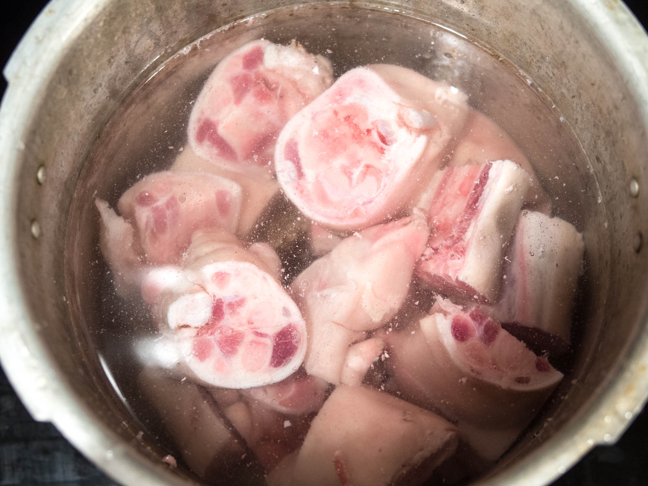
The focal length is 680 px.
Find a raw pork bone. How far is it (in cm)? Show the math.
Position in the image: (368, 145)
Edge pixels: (289, 197), (453, 87)
Apparent span = √((453 − 289)² + (197 − 87)²) = 197 px
True span ≈ 8.5 cm
Depth = focal length × true span ÷ apparent span = 680 × 8.5 ÷ 197 = 29.3 cm
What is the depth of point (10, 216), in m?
0.229
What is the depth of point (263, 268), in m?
0.278
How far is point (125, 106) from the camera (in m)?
0.313
